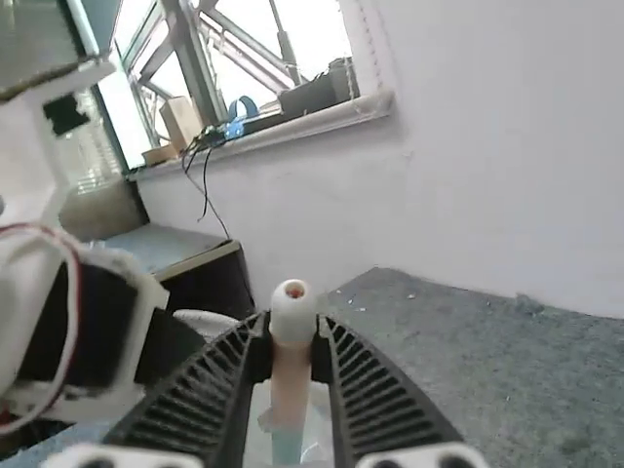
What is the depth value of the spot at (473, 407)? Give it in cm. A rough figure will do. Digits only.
33
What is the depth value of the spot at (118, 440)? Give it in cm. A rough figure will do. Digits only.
8
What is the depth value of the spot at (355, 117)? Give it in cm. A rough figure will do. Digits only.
62
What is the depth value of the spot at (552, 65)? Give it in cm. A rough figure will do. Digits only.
40
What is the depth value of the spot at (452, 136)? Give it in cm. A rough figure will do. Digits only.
52
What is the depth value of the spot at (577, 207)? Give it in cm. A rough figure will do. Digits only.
43
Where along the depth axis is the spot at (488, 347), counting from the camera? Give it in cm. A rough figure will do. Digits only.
38
